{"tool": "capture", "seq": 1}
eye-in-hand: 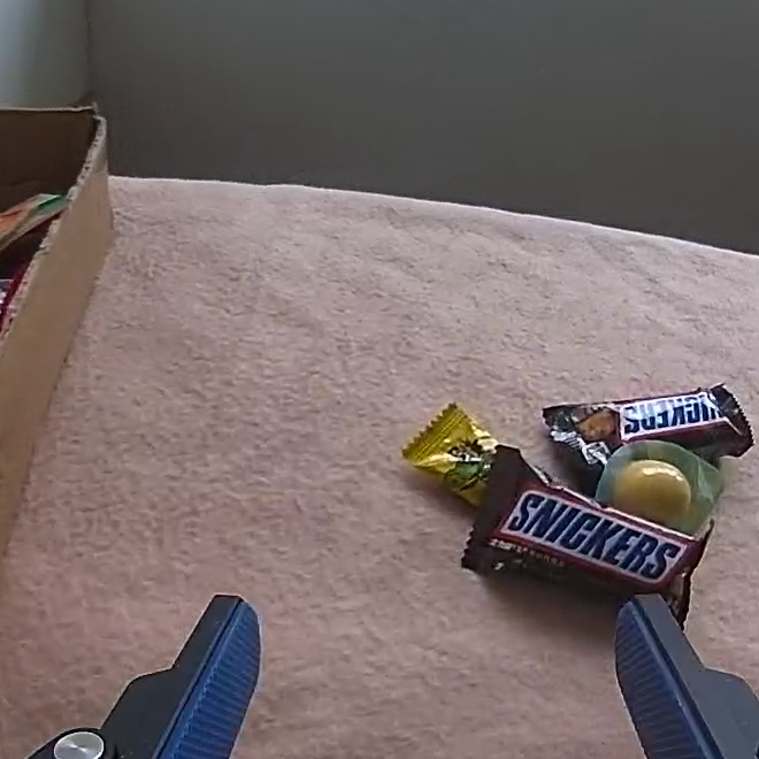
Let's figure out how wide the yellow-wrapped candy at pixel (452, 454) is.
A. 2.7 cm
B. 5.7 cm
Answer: A.
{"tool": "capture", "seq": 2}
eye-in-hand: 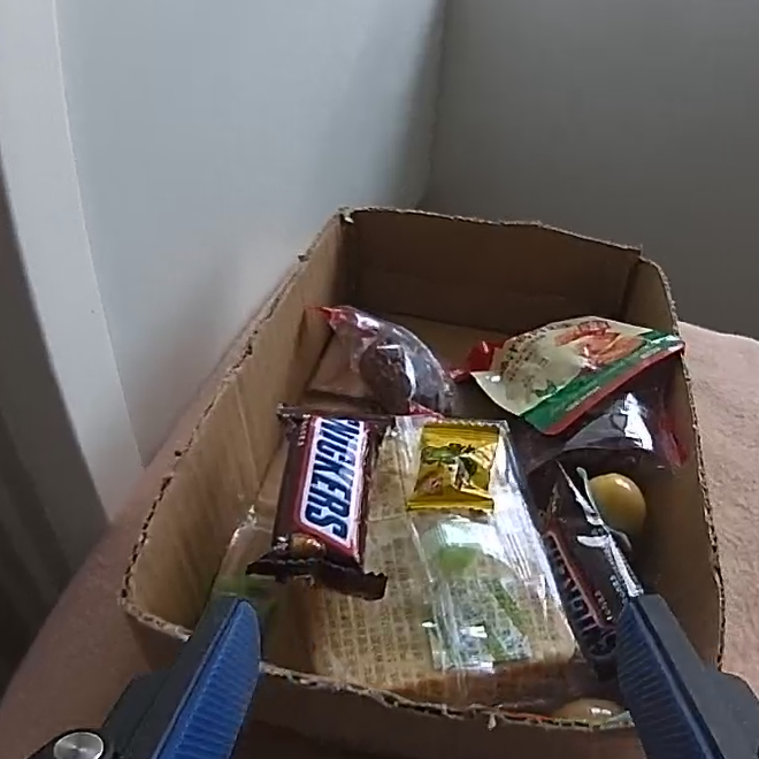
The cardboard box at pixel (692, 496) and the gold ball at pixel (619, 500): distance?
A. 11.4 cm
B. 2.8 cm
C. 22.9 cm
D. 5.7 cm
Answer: B.
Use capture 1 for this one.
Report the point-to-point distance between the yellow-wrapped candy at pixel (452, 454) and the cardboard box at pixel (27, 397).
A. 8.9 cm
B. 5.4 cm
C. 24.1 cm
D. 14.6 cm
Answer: D.
